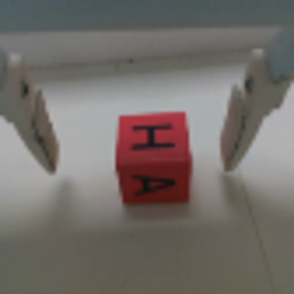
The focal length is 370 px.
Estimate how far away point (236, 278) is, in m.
0.159
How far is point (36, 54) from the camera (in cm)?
26.5
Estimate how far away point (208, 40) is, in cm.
26.4
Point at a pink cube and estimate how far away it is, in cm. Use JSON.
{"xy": [152, 159], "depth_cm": 16.1}
